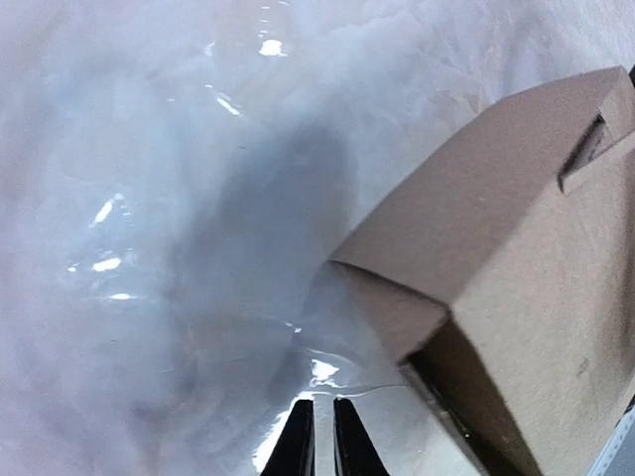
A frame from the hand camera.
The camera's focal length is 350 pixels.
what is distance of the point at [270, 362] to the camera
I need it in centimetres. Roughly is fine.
Roughly 11 cm from the viewpoint.

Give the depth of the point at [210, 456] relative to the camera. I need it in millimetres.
Roughly 100 mm from the viewpoint.

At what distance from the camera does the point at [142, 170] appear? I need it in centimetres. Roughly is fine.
About 9 cm.

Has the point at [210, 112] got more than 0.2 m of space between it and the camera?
nope

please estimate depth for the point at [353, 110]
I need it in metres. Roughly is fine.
Approximately 0.11 m.

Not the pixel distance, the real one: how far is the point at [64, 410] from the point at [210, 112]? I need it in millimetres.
I get 107 mm.

